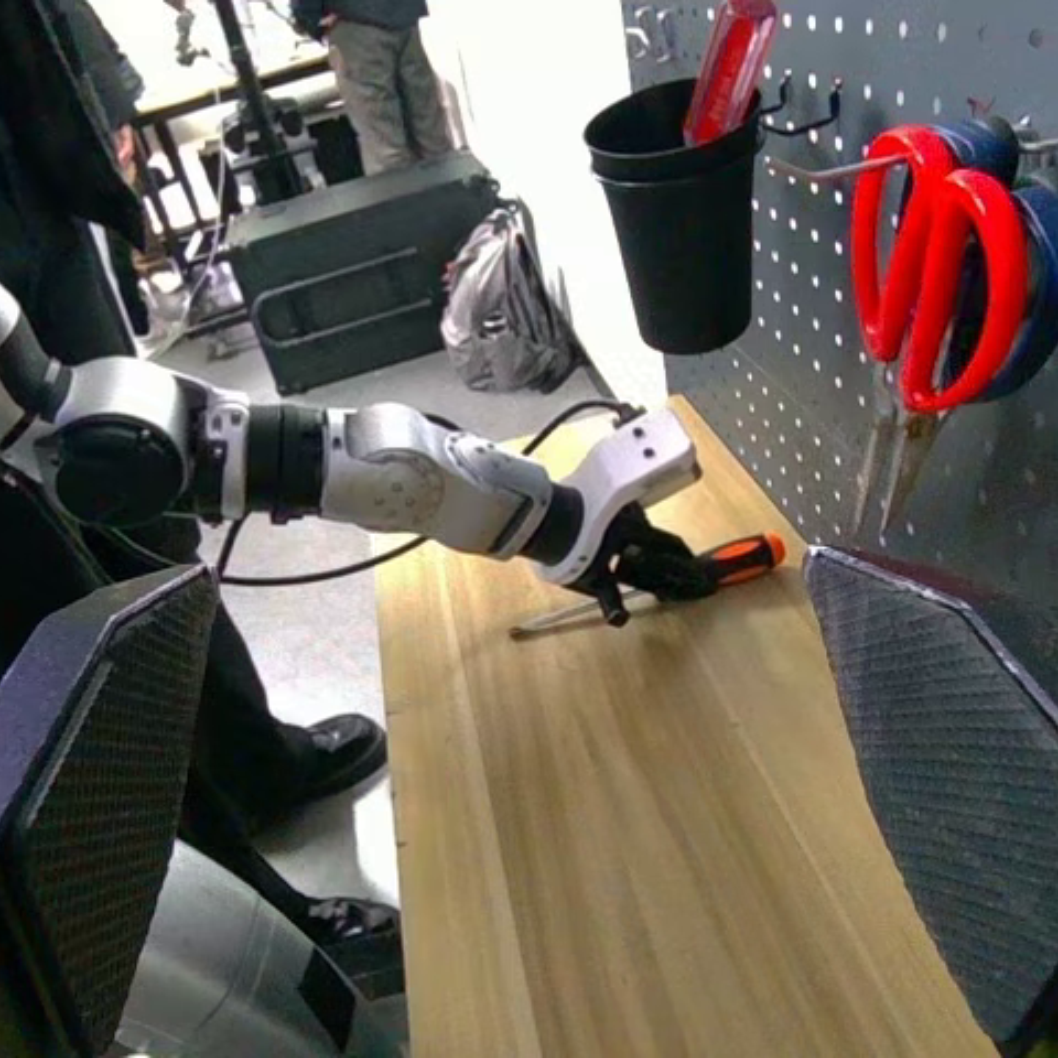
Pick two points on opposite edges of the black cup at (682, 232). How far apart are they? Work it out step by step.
Real span: about 13.3 cm
Edges: (668, 84), (695, 354)
Span in the image = sqrt((695 - 668)^2 + (354 - 84)^2) = 271 px
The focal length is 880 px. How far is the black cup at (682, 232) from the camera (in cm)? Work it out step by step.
Distance from the camera = focal length * real span / span in the image = 880 * 13.3 / 271 = 43.2 cm
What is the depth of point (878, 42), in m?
0.340
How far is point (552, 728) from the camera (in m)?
0.485
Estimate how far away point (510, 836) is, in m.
0.434
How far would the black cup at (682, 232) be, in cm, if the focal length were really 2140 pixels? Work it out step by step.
Distance from the camera = focal length * real span / span in the image = 2140 * 13.3 / 271 = 105.0 cm
